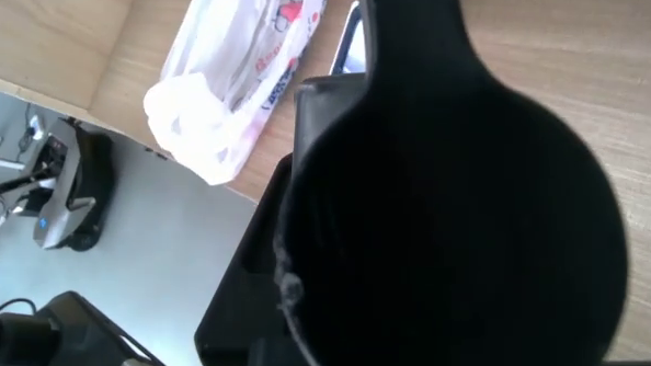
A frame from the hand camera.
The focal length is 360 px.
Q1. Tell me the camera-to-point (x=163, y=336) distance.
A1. about 1371 mm

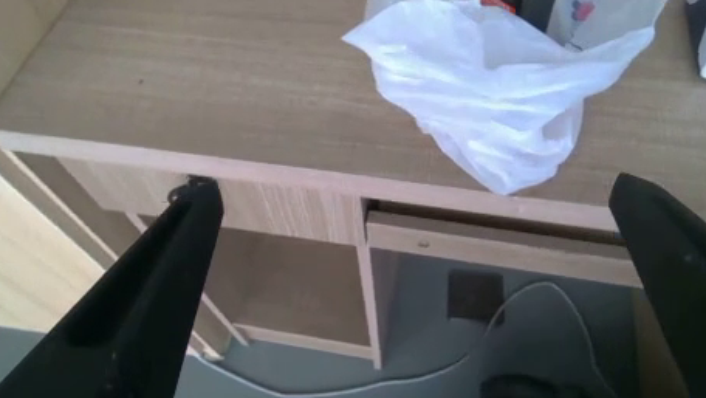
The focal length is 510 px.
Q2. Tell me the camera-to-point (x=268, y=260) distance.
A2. about 960 mm

